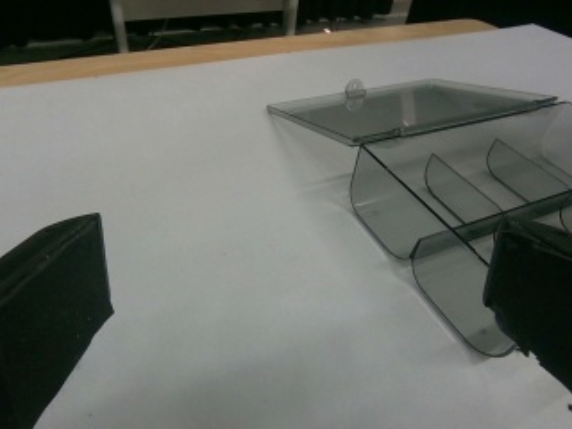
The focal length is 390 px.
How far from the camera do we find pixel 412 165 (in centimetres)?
26.0

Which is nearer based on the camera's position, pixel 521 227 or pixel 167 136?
pixel 521 227

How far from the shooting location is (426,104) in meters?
0.363

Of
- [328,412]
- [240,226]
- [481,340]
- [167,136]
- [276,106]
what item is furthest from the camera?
[276,106]

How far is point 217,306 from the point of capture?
0.184 meters

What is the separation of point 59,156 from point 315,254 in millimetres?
185

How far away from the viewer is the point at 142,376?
0.155 m

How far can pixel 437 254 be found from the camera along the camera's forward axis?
0.632 ft

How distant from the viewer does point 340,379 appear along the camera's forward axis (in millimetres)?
166

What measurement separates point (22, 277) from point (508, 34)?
25.45 inches

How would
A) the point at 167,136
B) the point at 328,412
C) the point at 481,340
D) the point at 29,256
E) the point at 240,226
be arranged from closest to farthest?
the point at 29,256 < the point at 328,412 < the point at 481,340 < the point at 240,226 < the point at 167,136

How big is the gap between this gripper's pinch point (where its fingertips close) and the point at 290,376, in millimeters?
80

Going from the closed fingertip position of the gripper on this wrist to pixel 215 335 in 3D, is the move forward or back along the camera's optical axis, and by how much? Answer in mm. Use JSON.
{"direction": "forward", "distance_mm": 60}

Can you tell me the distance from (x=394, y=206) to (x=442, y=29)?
490 mm

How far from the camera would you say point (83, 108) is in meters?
0.300

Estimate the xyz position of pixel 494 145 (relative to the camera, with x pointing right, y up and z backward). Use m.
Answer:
(0.151, 0.050, -0.293)

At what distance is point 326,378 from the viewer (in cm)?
16.6

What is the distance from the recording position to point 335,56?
1.397 feet

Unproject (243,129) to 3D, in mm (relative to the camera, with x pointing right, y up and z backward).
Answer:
(-33, 66, -300)

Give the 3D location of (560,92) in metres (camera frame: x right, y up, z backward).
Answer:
(0.281, 0.126, -0.416)

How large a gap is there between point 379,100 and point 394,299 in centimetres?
21.9

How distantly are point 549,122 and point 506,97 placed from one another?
100mm

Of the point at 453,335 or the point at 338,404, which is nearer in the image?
the point at 338,404

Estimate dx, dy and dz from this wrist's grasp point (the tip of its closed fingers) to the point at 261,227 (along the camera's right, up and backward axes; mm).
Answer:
(-17, -1, -112)

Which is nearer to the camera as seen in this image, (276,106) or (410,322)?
(410,322)

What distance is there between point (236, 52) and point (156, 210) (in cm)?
29.7

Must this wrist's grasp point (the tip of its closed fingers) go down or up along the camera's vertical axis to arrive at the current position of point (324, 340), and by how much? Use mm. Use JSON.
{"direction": "down", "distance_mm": 51}
